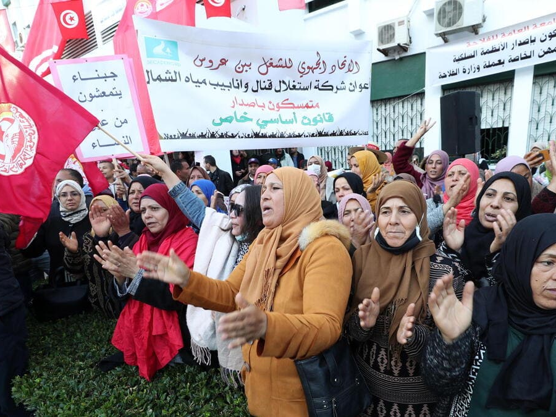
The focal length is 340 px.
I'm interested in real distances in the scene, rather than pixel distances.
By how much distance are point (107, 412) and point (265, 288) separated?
1.45 meters

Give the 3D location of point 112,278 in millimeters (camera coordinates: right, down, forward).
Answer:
(-1277, 541, 2763)

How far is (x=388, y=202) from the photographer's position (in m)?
1.68

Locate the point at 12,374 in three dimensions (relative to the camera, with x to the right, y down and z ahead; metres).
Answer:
(-1.88, 1.18, 2.59)

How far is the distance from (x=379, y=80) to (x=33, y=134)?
24.5ft

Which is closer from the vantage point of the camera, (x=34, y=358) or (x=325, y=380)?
(x=325, y=380)

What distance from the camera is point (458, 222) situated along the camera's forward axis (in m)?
2.45

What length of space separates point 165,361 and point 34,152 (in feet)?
5.86

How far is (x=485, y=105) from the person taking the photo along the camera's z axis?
6.69 metres

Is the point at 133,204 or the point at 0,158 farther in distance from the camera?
the point at 133,204

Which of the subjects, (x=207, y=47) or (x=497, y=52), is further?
(x=497, y=52)

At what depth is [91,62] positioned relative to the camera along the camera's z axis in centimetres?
378

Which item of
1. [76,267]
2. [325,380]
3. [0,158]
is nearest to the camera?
[325,380]

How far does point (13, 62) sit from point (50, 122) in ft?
1.47

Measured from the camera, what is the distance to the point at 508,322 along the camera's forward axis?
124cm

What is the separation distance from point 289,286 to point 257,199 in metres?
0.85

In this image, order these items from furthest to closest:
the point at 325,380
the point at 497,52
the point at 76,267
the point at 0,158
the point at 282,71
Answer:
1. the point at 497,52
2. the point at 282,71
3. the point at 76,267
4. the point at 0,158
5. the point at 325,380

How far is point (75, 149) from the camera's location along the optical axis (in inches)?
108

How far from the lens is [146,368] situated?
8.01ft

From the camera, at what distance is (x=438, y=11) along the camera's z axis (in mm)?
6613

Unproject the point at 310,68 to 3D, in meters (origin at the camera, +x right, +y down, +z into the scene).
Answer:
(0.39, -1.66, 4.02)

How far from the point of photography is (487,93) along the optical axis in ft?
21.8

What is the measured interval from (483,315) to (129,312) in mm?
2229
